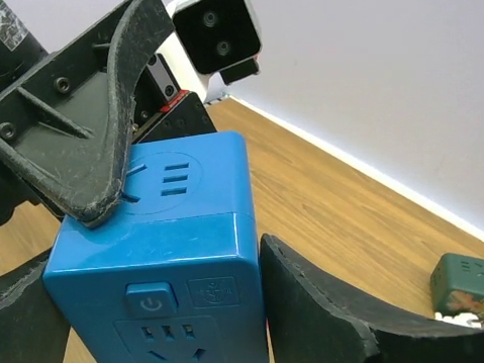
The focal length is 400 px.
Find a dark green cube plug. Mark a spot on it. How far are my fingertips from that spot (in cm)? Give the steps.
Where the fingertips would meet: pixel (169, 245), depth ≈ 14.9 cm
Dark green cube plug: pixel (466, 284), depth ≈ 44.4 cm
Forward = object depth - fingertip depth = 44.4 - 14.9 = 29.5 cm
Right of the fingertips ≈ 32.3 cm
Down from the fingertips ≈ 8.3 cm
Distance = √(forward² + right² + down²) = √(29.5² + 32.3² + 8.3²) = 44.5 cm
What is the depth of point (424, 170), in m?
0.619
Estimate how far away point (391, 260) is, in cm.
54.8
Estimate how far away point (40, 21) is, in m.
0.662
